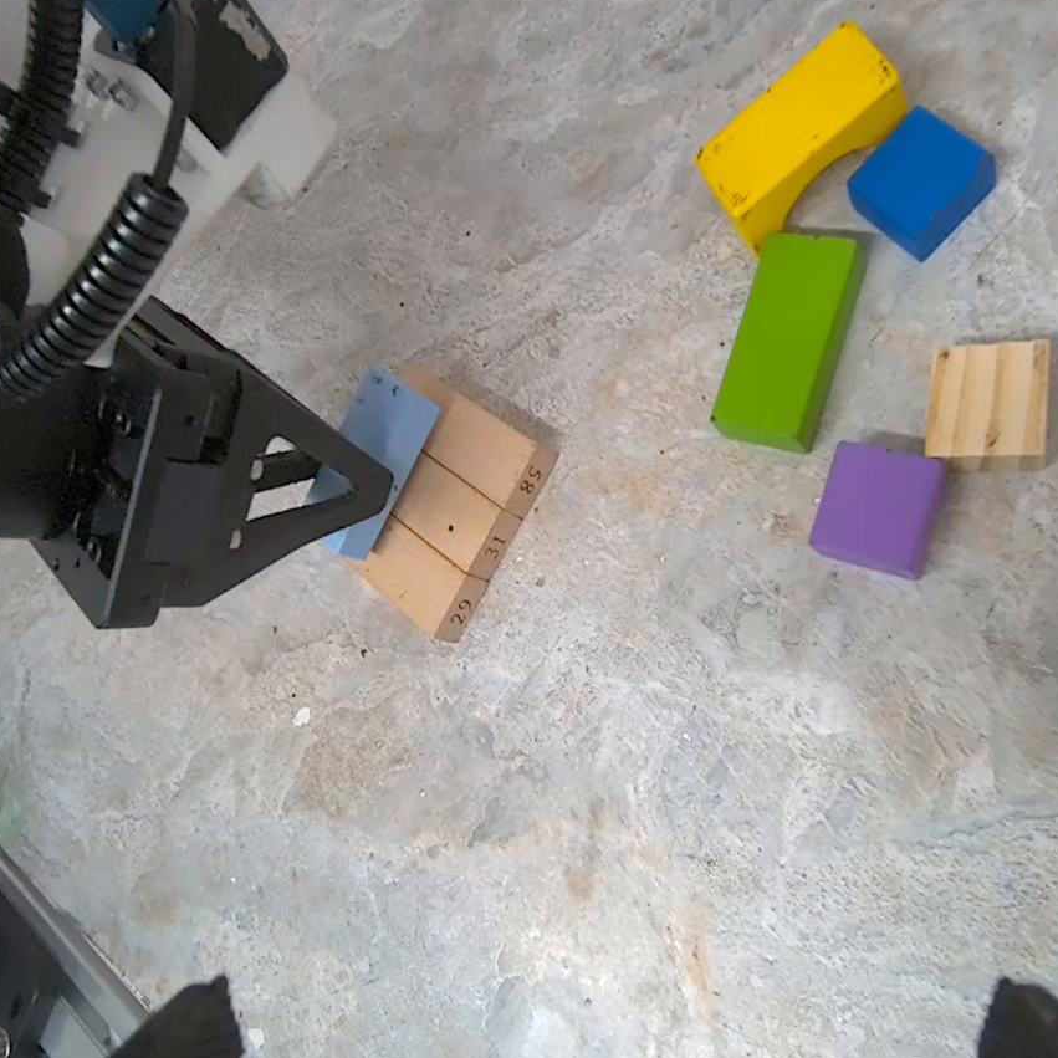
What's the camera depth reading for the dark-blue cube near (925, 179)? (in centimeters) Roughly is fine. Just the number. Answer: 24
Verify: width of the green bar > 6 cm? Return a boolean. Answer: false
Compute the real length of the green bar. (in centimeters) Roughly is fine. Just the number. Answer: 6
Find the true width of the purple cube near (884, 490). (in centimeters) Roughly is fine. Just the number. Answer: 3
